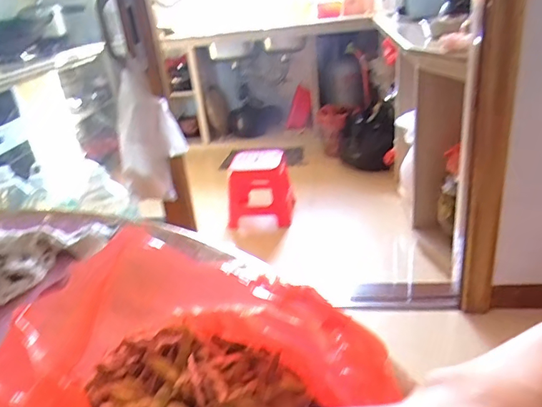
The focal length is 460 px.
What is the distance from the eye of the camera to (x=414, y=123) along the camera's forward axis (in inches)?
74.16

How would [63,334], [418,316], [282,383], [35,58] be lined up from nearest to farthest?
[63,334] < [282,383] < [418,316] < [35,58]

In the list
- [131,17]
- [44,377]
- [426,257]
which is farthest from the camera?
[426,257]

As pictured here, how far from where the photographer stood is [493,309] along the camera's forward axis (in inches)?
57.32

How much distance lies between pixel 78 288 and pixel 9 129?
5.934 feet

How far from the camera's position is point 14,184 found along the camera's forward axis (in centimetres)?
176.5

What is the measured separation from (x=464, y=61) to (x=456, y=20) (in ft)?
1.05

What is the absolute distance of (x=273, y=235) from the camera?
6.791 feet

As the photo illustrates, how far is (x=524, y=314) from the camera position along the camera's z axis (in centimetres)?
144.9

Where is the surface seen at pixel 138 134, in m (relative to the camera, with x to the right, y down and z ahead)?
(-0.367, -0.191, 1.279)

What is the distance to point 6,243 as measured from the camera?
55.1cm

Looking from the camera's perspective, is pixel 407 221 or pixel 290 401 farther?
pixel 407 221

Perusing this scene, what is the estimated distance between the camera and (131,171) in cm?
134.7

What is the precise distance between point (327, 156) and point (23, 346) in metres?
2.72

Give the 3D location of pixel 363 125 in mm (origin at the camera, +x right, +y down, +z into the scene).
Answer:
(468, -396, 2337)

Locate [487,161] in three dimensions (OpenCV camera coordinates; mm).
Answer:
(608, -117, 1302)

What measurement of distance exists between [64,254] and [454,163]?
4.583 feet

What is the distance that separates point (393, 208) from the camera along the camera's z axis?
6.620 ft

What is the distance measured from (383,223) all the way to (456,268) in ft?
1.68

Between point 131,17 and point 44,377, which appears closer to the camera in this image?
point 44,377

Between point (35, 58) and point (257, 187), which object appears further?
point (35, 58)

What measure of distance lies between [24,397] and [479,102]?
1.15 meters

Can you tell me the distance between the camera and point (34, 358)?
0.806 feet
